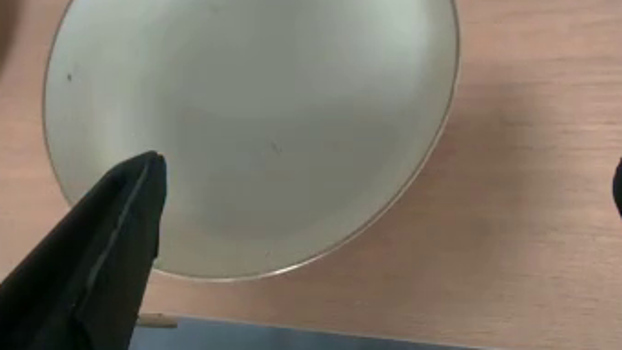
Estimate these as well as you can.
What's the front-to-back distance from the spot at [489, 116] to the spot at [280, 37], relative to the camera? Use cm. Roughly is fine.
3 cm
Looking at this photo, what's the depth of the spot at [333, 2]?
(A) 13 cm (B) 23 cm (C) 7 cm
B
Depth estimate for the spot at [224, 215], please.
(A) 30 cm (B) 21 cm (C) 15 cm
B
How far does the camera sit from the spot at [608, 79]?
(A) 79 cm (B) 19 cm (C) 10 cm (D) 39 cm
B
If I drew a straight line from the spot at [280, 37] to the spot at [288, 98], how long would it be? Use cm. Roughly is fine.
3 cm
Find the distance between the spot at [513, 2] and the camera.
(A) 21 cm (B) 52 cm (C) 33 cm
A
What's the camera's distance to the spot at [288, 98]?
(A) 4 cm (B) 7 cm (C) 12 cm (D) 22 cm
D
